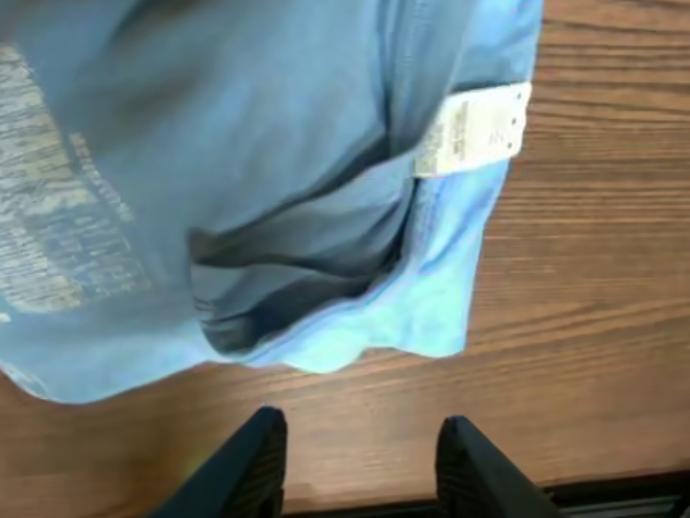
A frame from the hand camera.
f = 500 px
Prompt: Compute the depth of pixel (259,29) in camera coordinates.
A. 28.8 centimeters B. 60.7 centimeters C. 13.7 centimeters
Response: C

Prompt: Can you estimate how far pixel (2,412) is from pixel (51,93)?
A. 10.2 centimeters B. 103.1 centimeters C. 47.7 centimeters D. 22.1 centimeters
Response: D

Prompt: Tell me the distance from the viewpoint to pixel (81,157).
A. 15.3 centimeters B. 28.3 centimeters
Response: A

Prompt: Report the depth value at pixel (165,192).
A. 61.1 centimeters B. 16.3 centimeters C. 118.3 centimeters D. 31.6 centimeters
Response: B

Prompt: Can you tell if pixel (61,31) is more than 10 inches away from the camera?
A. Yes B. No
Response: B

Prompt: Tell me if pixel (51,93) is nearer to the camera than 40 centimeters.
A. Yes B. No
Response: A

